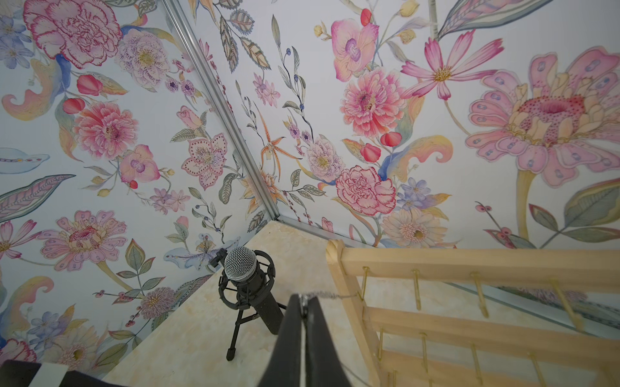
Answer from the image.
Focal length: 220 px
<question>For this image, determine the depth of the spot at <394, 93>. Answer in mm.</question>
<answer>340 millimeters from the camera.</answer>
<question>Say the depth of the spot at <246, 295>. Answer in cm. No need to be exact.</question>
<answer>Around 34 centimeters.</answer>
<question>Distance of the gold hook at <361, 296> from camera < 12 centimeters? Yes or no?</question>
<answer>no</answer>
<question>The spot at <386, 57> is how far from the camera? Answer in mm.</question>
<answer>It's 322 millimeters away.</answer>
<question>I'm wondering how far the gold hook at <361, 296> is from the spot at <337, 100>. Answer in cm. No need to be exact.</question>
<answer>It's about 32 centimeters.</answer>
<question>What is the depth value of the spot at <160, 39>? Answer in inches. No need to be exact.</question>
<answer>23 inches or so.</answer>
